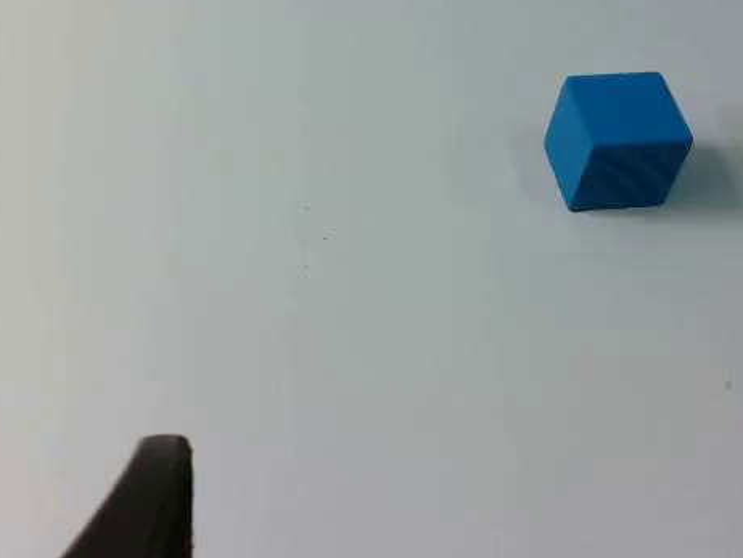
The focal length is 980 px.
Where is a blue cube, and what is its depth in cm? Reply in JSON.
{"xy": [618, 142], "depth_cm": 48.2}
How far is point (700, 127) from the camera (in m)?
0.559
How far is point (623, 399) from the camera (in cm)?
44.8
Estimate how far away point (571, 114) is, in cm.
50.8
